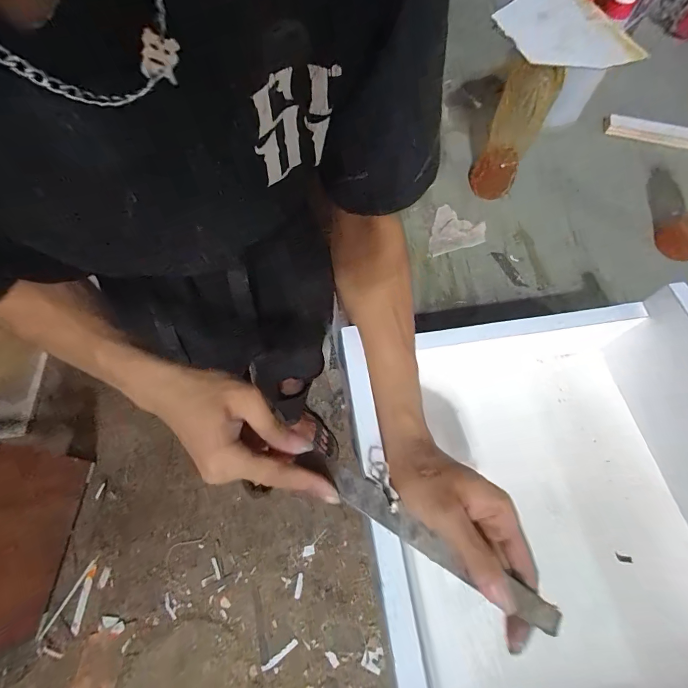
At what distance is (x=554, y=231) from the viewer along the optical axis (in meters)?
0.557

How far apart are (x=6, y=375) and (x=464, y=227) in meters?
1.538

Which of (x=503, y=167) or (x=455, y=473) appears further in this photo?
(x=503, y=167)

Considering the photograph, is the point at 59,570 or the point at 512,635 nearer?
the point at 512,635

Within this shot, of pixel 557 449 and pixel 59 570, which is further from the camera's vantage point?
pixel 59 570

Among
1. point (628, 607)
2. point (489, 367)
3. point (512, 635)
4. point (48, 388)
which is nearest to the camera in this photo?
point (512, 635)

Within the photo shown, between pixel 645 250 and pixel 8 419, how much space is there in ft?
5.756

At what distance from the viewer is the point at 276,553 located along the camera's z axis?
1082mm

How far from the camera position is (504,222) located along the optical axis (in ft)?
1.825

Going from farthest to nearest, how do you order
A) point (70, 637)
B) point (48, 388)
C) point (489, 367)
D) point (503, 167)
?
point (48, 388) → point (70, 637) → point (503, 167) → point (489, 367)

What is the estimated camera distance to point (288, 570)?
1.061m

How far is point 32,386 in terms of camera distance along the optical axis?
127.6cm

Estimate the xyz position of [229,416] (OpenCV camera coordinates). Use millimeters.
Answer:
(-83, 52, 260)

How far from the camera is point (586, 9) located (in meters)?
0.392

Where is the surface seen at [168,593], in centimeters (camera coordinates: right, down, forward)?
(-50.7, 71.8, 103.0)

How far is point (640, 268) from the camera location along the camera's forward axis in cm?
52.0

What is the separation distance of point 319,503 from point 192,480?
41.8 cm

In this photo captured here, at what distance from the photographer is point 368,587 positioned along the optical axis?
40.40 inches

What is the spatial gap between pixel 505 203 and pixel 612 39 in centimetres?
22.1

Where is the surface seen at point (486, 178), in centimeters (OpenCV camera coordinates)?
(21.8, -25.2, 54.7)

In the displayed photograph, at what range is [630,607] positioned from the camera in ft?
1.114

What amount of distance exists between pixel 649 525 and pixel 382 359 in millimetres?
328

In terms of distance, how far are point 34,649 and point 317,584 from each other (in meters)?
0.756
